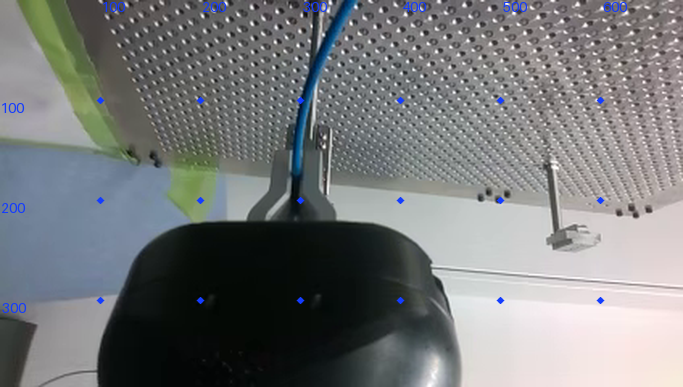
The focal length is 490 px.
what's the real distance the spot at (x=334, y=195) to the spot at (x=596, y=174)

25.8 inches.

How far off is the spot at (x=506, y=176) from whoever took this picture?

27.3 inches.

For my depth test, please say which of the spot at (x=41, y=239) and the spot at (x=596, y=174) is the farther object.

The spot at (x=41, y=239).

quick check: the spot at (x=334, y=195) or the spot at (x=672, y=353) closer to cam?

The spot at (x=334, y=195).

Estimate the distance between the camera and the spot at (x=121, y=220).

37.7 inches.

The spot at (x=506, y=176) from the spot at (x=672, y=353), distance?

48.3 inches.

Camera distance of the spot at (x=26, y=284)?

39.9 inches.

